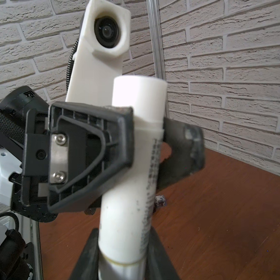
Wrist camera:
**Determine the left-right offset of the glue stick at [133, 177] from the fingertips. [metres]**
0.005 m to the right

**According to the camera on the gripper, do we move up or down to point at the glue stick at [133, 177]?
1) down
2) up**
2

